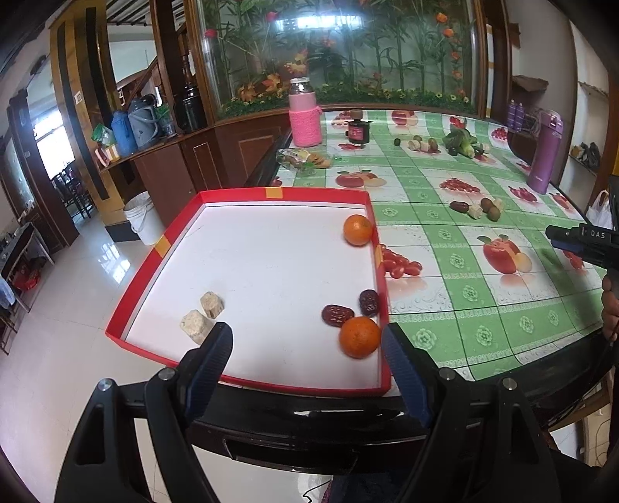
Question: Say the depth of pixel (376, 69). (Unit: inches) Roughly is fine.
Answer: 41 inches, roughly.

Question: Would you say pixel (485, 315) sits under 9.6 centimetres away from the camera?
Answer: No

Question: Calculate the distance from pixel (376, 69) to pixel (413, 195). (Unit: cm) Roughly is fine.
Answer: About 128 centimetres apart.

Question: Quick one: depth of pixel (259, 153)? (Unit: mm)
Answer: Roughly 1374 millimetres from the viewpoint.

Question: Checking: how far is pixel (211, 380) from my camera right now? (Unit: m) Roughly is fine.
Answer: Roughly 0.08 metres from the viewpoint.

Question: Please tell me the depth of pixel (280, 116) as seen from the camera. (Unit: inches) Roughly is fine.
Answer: Somewhere near 47 inches.

